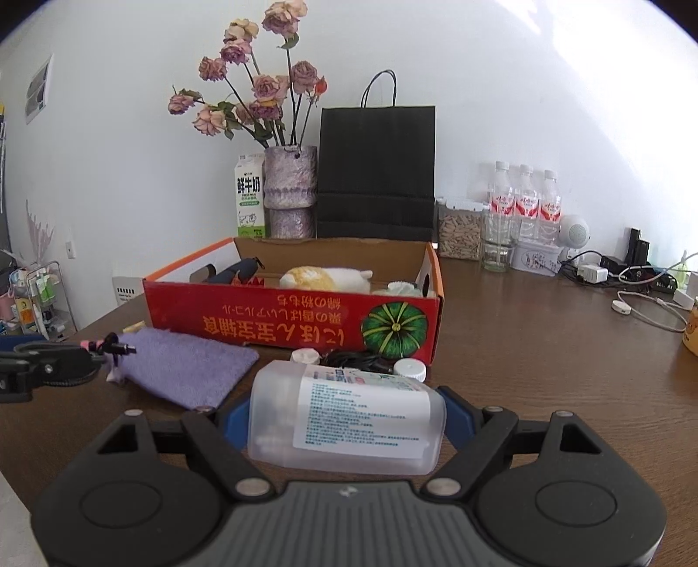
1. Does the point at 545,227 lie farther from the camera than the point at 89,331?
yes
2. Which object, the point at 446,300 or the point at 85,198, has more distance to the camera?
the point at 85,198
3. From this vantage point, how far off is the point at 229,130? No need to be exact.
602mm
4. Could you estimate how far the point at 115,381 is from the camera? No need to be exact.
259mm
